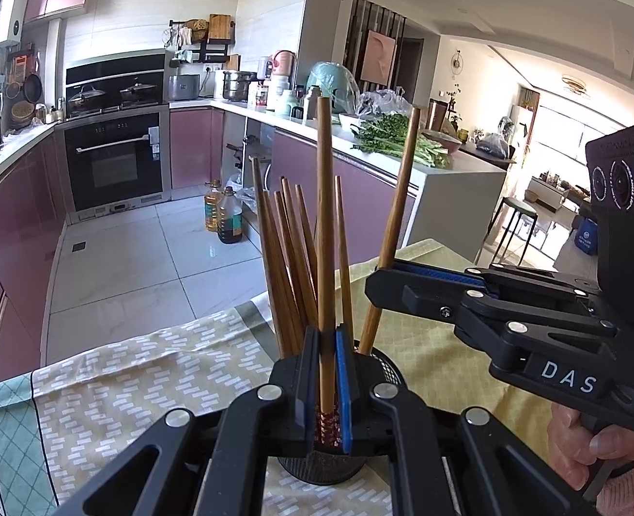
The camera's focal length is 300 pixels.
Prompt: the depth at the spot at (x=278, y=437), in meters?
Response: 0.066 m

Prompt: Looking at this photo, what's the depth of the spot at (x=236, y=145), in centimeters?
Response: 180.0 cm

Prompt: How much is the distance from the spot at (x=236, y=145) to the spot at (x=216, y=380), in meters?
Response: 1.808 m

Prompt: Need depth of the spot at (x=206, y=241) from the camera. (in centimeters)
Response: 179.0 cm

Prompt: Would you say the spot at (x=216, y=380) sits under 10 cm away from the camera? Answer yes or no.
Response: no

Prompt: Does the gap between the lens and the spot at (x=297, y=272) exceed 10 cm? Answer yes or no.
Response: yes

